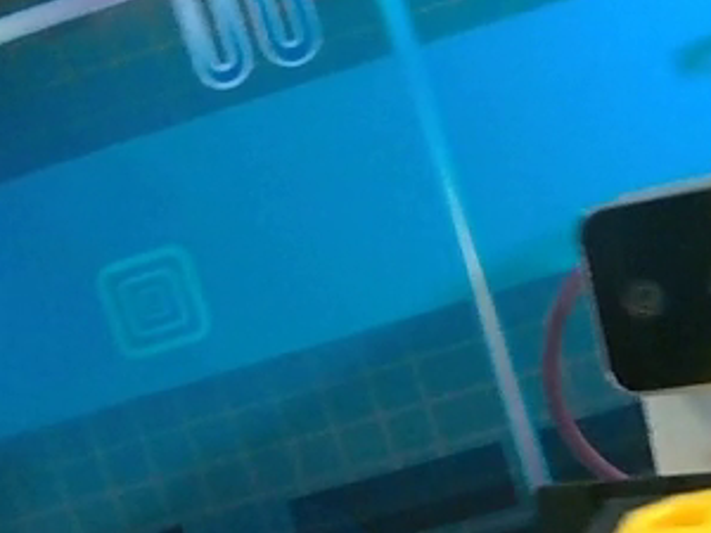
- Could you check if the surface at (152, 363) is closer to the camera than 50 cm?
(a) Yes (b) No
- b
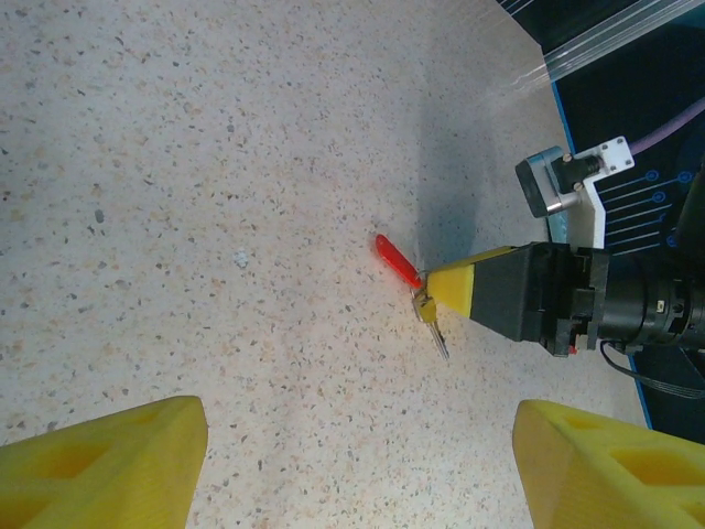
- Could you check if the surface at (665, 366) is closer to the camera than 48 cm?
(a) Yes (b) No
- b
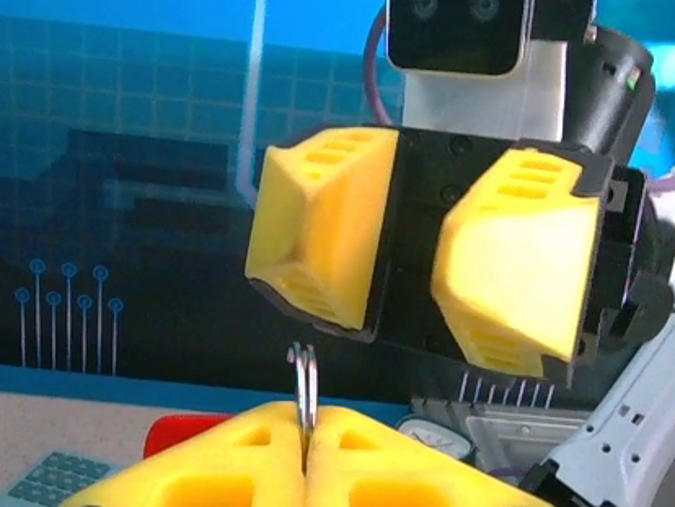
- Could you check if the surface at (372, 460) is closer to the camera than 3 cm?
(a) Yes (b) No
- b
